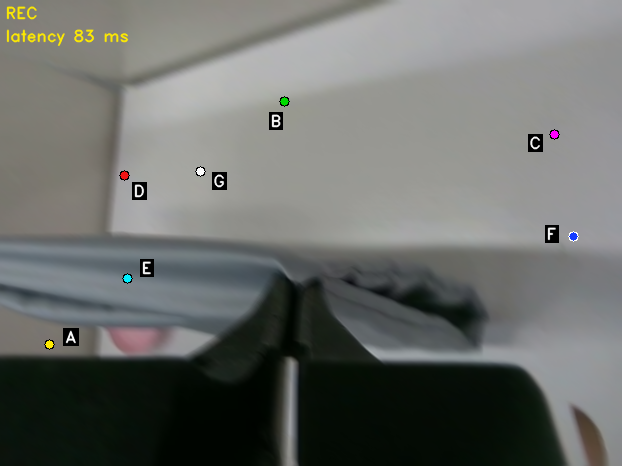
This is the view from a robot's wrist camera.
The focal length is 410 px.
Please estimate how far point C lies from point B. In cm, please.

34.7 centimeters

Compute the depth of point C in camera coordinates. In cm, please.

37.6 centimeters

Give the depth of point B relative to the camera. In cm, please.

58.3 centimeters

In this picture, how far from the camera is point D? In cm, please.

82.5 centimeters

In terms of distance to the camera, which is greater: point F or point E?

point F

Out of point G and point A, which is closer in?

point G

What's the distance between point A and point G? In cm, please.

46.1 centimeters

